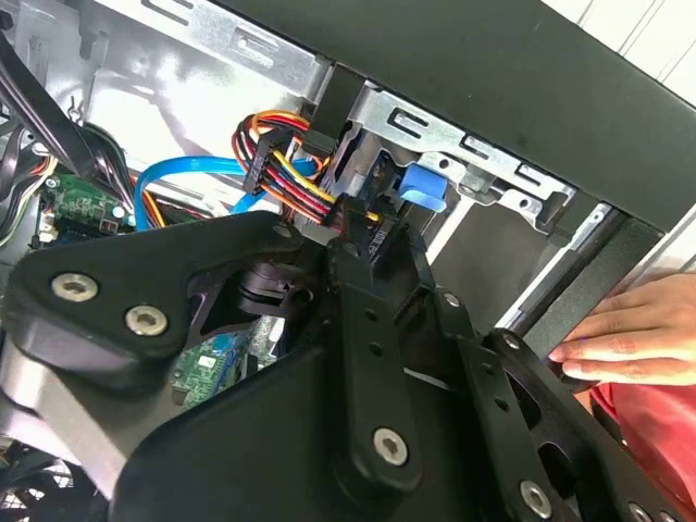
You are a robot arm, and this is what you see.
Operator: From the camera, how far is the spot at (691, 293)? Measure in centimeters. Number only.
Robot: 37.1
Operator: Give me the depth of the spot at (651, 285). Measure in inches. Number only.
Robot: 14.9
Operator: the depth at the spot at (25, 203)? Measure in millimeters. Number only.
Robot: 279
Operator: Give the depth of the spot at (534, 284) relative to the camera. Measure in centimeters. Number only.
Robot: 16.8
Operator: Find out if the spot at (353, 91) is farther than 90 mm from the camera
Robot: Yes.
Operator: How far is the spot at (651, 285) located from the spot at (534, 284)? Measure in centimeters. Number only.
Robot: 28.9
